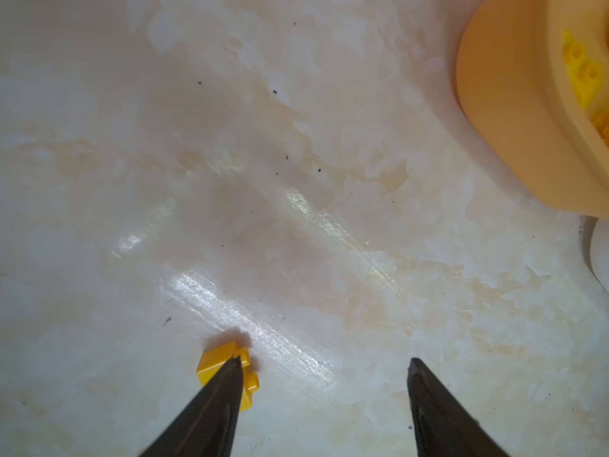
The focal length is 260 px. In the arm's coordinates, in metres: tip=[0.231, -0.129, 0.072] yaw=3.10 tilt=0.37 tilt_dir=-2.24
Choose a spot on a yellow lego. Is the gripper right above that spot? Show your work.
Yellow lego: at (214, 357)
Where the gripper would land: (298, 295)
Error right in the picture ≈ -0.048 m
Error up in the picture ≈ -0.025 m
Picture right, in the arm's axes = (cos(yaw), sin(yaw)) = (cos(3.10), sin(3.10)) = (-0.999, 0.042)
Picture up, in the arm's axes = (-sin(yaw), cos(yaw)) = (-0.042, -0.999)
Move = error right × picture right + error up × picture up = -0.048 × (-0.999, 0.042) + (-0.025) × (-0.042, -0.999) = (0.049, 0.023) m
New position = tip + move = (0.231, -0.129) + (0.049, 0.023) = (0.280, -0.106) m
Distance to move = √(0.049² + 0.023²) = 0.054 m
Lined up (within 0.02 m)? 0.054 ≥ 0.02, so no
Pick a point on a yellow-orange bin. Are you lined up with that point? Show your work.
Yellow-orange bin: at (521, 105)
Where the gripper would land: (298, 295)
Error right in the picture ≈ 0.094 m
Error up in the picture ≈ 0.095 m
Picture right, in the arm's axes = (cos(yaw), sin(yaw)) = (cos(3.10), sin(3.10)) = (-0.999, 0.042)
Picture up, in the arm's axes = (-sin(yaw), cos(yaw)) = (-0.042, -0.999)
Move = error right × picture right + error up × picture up = 0.094 × (-0.999, 0.042) + 0.095 × (-0.042, -0.999) = (-0.098, -0.091) m
New position = tip + move = (0.231, -0.129) + (-0.098, -0.091) = (0.133, -0.220) m
Distance to move = √((-0.098)² + (-0.091)²) = 0.134 m
Lined up (within 0.02 m)? 0.134 ≥ 0.02, so no
